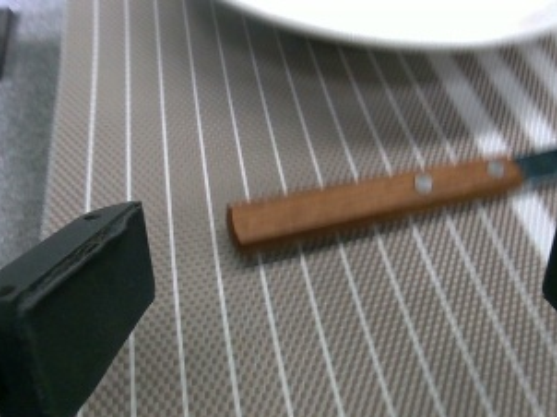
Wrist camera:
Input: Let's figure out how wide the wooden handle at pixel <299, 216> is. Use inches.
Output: 0.5 inches
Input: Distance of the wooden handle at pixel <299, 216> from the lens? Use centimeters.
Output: 11.9 centimeters
